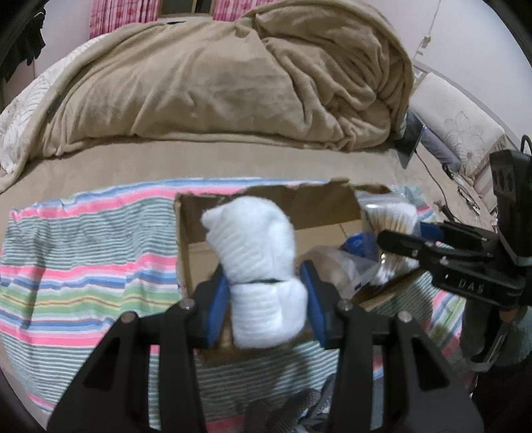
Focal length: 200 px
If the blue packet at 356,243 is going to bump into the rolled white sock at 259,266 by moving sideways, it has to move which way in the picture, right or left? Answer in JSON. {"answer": "left"}
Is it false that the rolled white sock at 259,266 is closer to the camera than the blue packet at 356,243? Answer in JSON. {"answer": "no"}
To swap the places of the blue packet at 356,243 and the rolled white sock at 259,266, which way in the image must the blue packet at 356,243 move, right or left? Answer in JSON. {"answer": "left"}
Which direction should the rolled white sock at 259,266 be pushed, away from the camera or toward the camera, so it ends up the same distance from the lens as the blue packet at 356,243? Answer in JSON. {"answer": "away from the camera"}
